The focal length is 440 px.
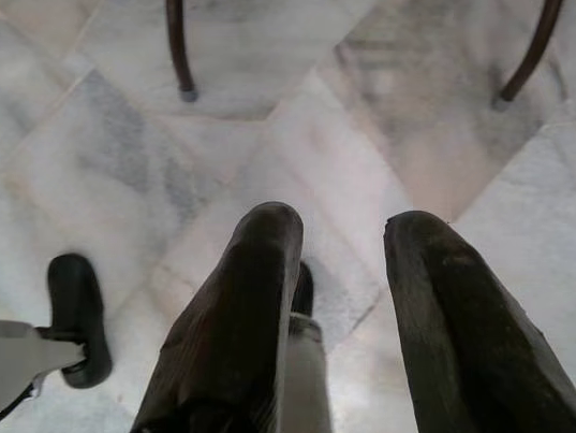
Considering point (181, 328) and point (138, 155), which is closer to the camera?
point (181, 328)

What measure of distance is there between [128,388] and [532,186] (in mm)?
686

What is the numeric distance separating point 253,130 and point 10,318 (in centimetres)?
46.3

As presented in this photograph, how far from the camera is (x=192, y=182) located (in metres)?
0.659

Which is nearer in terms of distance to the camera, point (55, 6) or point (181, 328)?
point (181, 328)

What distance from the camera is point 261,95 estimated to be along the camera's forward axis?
2.136ft

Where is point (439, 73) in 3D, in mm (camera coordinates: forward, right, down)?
(637, 229, -217)

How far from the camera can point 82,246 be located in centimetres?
66.9

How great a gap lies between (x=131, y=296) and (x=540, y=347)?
674 millimetres

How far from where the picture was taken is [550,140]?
634 millimetres

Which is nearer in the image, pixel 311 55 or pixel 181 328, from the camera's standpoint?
pixel 181 328

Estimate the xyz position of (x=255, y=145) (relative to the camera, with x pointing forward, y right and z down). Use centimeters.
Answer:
(65.4, -4.9, -10.7)

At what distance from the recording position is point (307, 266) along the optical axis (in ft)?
2.151

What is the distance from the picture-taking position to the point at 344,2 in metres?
0.640

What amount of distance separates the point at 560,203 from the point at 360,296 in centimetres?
33.7

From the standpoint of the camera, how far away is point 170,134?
0.659 m

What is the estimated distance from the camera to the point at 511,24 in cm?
63.0

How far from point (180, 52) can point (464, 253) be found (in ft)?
1.795

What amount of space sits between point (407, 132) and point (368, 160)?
7.2cm

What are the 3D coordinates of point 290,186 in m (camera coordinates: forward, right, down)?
(0.653, 0.003, -0.046)

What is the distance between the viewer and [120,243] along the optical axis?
66.6 centimetres
